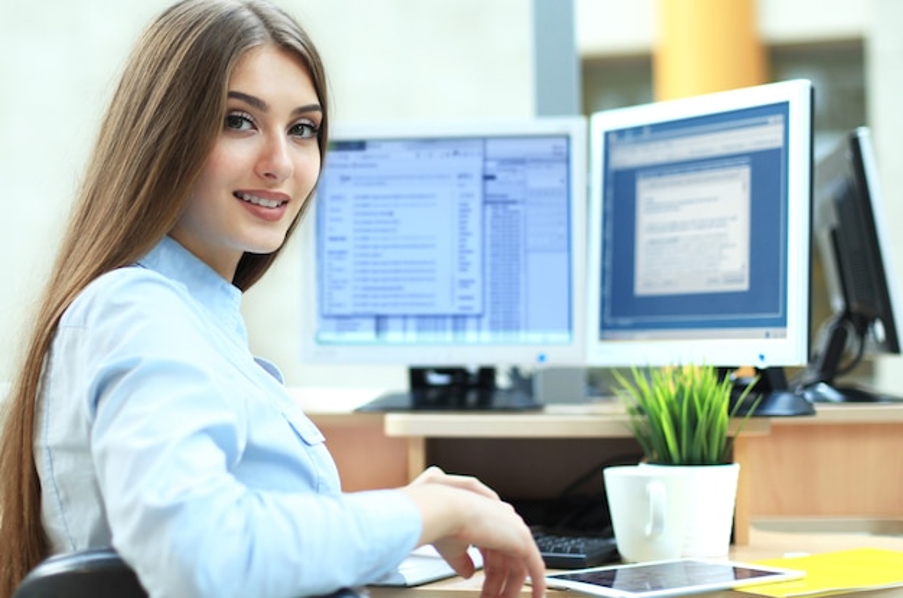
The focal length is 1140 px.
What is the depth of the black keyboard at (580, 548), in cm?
129.4
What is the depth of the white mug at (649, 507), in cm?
126.4
